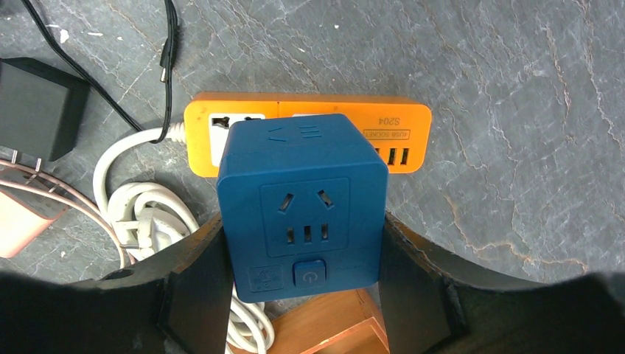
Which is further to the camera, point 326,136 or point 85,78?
point 85,78

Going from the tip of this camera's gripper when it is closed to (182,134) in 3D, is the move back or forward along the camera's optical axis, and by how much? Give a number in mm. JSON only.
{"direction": "forward", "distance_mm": 54}

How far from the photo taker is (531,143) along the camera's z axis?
0.271 m

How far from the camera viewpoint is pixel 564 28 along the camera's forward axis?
234mm

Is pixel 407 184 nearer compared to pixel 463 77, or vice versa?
pixel 463 77

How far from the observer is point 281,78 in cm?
21.6

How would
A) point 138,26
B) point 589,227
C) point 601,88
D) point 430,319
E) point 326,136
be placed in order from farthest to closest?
point 589,227 → point 601,88 → point 138,26 → point 326,136 → point 430,319

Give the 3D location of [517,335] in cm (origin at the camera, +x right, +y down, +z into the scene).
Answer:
(3.2, 2.5, 5.0)

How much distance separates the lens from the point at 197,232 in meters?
0.109

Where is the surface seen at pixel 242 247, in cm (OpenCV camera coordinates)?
(-2.5, 2.5, 11.4)

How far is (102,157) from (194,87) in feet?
0.249

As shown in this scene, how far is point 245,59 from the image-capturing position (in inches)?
8.16

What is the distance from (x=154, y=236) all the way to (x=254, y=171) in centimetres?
14.0

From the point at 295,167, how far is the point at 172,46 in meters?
0.139

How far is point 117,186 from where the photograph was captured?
0.228 meters

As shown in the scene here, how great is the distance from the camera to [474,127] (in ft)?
0.839

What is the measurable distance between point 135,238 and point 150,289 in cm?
18.8

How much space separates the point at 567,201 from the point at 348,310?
0.238 m

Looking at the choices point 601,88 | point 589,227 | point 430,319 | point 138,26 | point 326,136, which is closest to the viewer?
point 430,319

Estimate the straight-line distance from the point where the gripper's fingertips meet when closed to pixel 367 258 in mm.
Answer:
37

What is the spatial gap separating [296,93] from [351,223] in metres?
0.132

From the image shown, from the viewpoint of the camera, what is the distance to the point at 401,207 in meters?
0.276

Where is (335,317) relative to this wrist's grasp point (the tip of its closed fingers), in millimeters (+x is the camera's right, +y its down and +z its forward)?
(23, 103, 123)

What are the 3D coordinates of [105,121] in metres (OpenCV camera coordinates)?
(-0.136, -0.037, 0.209)

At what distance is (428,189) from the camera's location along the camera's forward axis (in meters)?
0.273

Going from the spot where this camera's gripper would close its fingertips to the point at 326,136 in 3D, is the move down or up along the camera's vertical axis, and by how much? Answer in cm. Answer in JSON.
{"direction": "up", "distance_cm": 3.3}
